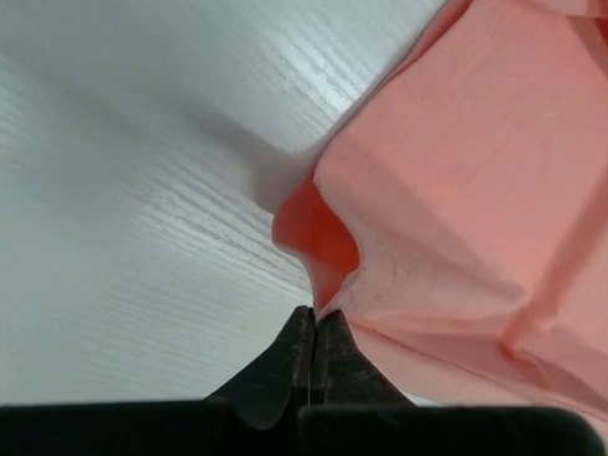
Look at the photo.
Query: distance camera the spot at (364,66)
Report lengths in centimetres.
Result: 18.4 centimetres
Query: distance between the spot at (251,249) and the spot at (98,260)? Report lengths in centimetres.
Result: 5.9 centimetres
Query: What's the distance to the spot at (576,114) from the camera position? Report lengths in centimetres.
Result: 23.1 centimetres
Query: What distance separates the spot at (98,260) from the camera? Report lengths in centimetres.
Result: 18.9 centimetres
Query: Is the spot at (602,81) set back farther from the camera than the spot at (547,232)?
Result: no
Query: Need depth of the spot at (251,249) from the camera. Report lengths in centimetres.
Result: 20.9 centimetres
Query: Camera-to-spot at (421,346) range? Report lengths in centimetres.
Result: 26.8 centimetres
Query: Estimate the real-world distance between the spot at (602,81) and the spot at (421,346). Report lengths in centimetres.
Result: 16.3 centimetres
